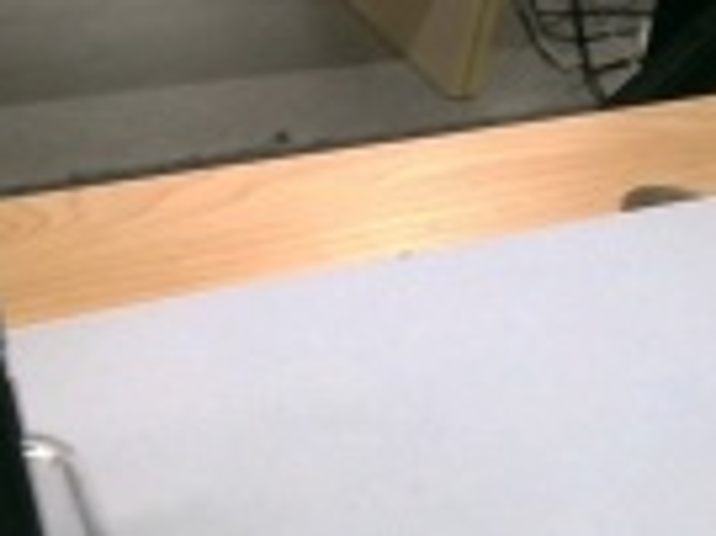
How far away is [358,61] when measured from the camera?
6.171ft

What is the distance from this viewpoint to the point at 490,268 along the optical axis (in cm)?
40.8

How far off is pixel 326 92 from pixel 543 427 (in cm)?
147.3

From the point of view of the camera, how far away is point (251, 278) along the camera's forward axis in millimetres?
412

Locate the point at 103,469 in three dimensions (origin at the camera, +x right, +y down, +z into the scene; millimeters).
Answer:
(-69, 55, 309)

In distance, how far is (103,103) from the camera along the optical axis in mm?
1660

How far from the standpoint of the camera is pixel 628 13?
188.0 cm

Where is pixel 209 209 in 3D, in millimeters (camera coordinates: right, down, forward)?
(-58, -23, 444)

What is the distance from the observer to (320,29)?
6.409 ft

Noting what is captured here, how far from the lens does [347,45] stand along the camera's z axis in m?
1.92

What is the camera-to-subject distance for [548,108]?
71.95 inches

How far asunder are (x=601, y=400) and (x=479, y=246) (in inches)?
3.12

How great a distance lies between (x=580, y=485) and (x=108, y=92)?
1.46m

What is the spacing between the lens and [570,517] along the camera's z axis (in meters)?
0.32

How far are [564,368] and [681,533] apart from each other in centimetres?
6.7

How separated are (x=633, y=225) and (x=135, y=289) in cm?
18.9

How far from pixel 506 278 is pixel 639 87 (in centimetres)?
122.9

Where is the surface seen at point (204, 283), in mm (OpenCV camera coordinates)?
(-55, 6, 406)
